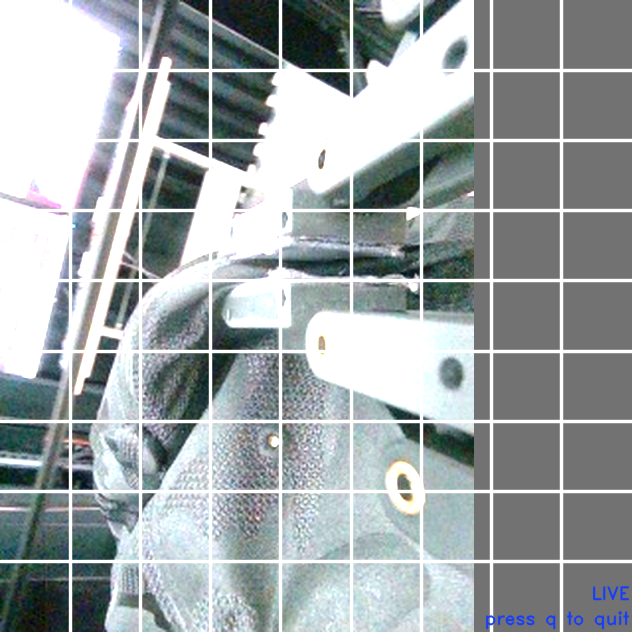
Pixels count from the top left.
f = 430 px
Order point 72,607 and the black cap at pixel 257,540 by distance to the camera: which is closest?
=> the black cap at pixel 257,540
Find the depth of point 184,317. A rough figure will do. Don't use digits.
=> twelve centimetres
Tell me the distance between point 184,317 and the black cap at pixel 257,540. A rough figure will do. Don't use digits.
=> seven centimetres
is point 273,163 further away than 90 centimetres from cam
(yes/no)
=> yes
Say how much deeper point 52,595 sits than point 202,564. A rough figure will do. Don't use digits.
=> one hundred sixteen centimetres
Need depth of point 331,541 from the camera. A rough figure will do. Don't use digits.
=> thirteen centimetres
